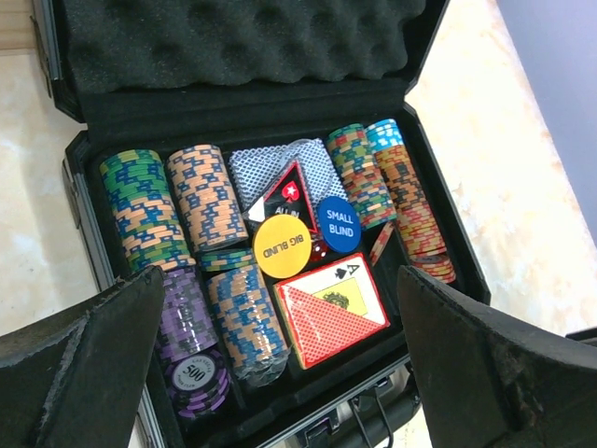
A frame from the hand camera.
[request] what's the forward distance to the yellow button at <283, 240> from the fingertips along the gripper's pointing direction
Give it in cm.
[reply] 10.3
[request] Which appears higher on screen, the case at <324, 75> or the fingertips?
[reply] the case at <324, 75>
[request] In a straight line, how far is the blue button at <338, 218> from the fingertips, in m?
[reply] 0.195
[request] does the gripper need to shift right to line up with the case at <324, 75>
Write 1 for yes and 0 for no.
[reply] 1
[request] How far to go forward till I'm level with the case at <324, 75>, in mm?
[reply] 232
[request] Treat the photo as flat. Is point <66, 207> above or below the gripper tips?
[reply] above
